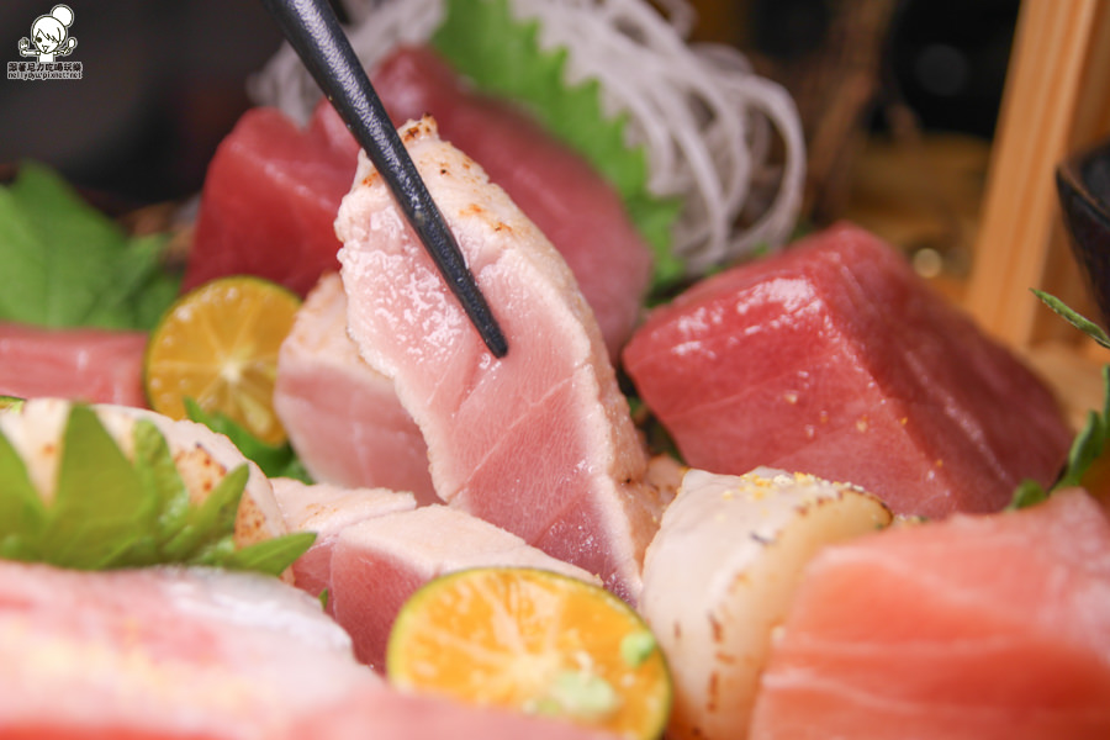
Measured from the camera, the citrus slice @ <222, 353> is 192 mm away.
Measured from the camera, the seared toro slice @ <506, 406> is 158 mm away.
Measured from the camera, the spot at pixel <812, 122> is 253 mm away.
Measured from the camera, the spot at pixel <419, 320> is 158 mm away.
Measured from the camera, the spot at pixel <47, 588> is 123 mm away.
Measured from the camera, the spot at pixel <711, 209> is 240 mm away.
